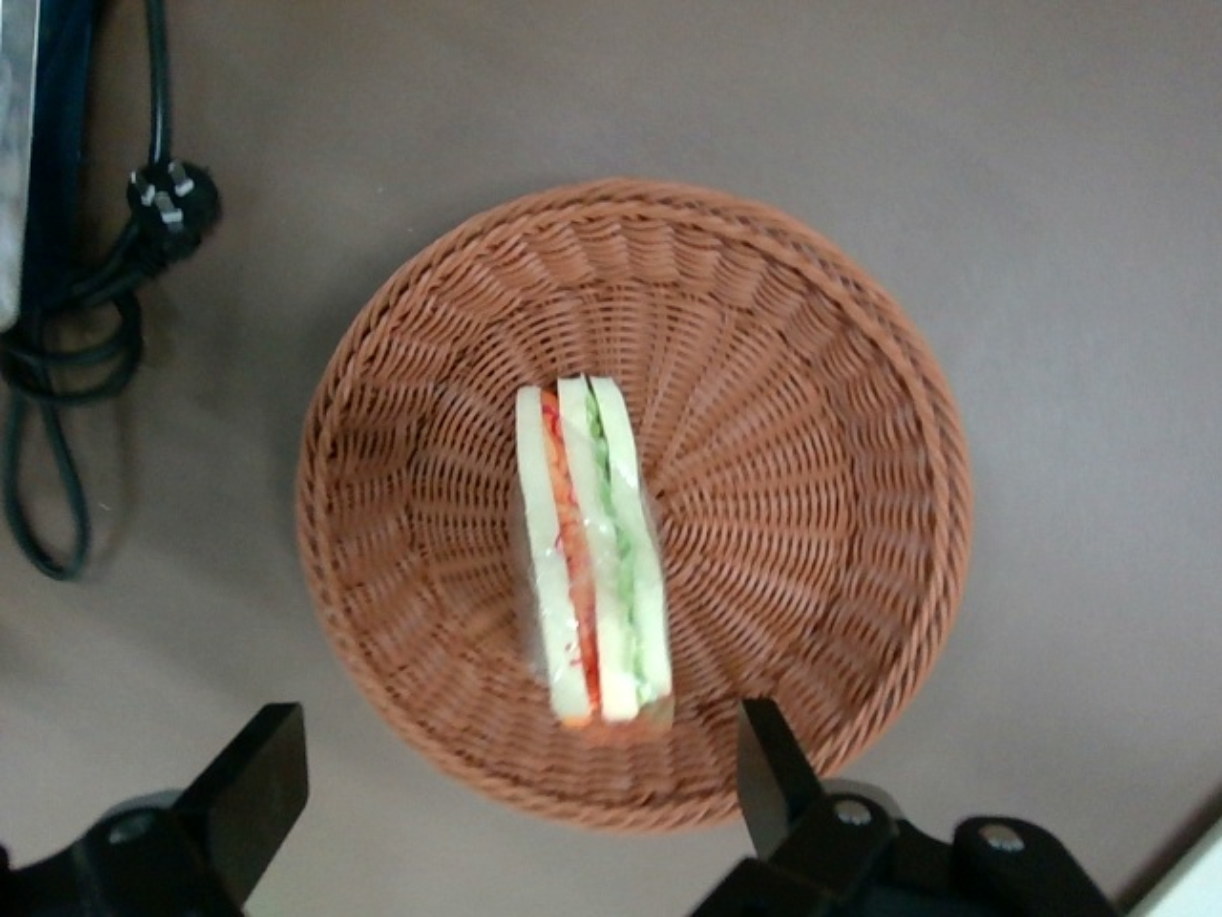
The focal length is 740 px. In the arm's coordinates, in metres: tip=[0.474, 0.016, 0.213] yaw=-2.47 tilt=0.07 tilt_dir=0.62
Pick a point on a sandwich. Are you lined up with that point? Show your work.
Sandwich: at (596, 568)
Where the gripper would land: (606, 552)
Error right in the picture ≈ -0.003 m
Error up in the picture ≈ -0.005 m
Picture right, in the arm's axes = (cos(yaw), sin(yaw)) = (cos(-2.47), sin(-2.47)) = (-0.783, -0.622)
Picture up, in the arm's axes = (-sin(yaw), cos(yaw)) = (0.622, -0.783)
Move = error right × picture right + error up × picture up = -0.003 × (-0.783, -0.622) + (-0.005) × (0.622, -0.783) = (-0.001, 0.006) m
New position = tip + move = (0.474, 0.016) + (-0.001, 0.006) = (0.473, 0.022) m
Length of the move = √((-0.001)² + 0.006²) = 0.006 m
Lined up (within 0.02 m)? 0.006 < 0.02, so yes
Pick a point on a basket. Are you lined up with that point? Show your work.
Basket: at (804, 457)
Where the gripper would land: (606, 552)
Error right in the picture ≈ 0.088 m
Error up in the picture ≈ 0.026 m
Picture right, in the arm's axes = (cos(yaw), sin(yaw)) = (cos(-2.47), sin(-2.47)) = (-0.783, -0.622)
Picture up, in the arm's axes = (-sin(yaw), cos(yaw)) = (0.622, -0.783)
Move = error right × picture right + error up × picture up = 0.088 × (-0.783, -0.622) + 0.026 × (0.622, -0.783) = (-0.053, -0.075) m
New position = tip + move = (0.474, 0.016) + (-0.053, -0.075) = (0.421, -0.059) m
Length of the move = √((-0.053)² + (-0.075)²) = 0.092 m
Lined up (within 0.02 m)? 0.092 ≥ 0.02, so no
